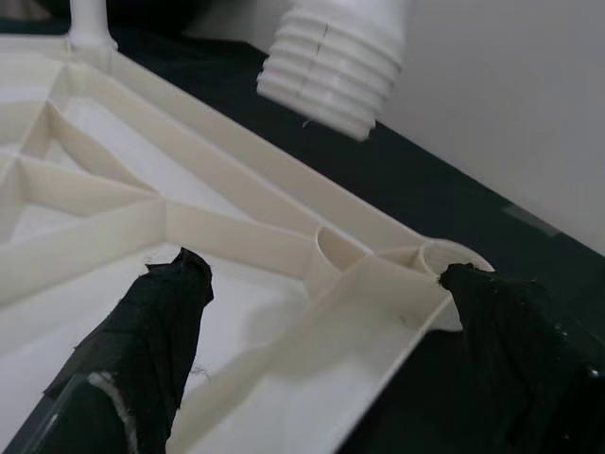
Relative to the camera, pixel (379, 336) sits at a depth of 19.6 cm.
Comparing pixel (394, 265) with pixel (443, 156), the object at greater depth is pixel (443, 156).
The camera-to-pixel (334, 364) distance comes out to 17.8 cm.
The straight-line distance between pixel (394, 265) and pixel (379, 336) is 3.7 cm.
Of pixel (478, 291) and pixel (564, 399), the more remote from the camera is pixel (478, 291).
